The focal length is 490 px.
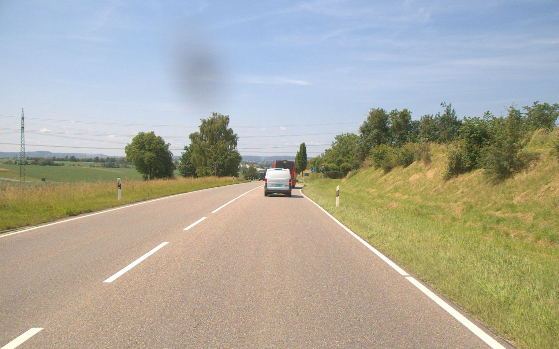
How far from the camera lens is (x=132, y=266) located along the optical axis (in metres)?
8.02

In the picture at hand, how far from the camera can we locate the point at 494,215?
1498 centimetres

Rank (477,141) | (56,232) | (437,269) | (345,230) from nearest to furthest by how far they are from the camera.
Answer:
(437,269)
(56,232)
(345,230)
(477,141)

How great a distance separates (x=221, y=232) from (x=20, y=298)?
6.80 m

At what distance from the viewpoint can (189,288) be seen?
6509 millimetres

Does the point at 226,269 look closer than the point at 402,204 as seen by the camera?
Yes

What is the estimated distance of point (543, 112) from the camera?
69.2 metres

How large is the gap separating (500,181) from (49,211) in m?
16.1

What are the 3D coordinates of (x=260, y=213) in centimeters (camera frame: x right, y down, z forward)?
(-73, 142, 1883)

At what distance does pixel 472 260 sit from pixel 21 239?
30.0 ft

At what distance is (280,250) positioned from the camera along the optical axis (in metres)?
9.84

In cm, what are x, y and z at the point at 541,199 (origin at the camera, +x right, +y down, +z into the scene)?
(786, 72, 1471)

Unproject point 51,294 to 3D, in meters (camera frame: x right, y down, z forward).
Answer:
(-2.81, 1.41, 6.15)

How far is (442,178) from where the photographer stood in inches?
994

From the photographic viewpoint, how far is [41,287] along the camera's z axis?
257 inches

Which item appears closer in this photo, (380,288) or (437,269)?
(380,288)

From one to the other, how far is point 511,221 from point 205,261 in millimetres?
9766

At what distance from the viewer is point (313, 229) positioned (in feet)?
45.0

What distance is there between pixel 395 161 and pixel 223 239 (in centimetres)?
2956

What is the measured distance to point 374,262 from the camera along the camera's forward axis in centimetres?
865

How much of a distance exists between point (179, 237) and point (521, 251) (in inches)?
286

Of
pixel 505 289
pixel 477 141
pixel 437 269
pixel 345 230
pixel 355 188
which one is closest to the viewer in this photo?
pixel 505 289

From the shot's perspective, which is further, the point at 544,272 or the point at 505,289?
the point at 544,272
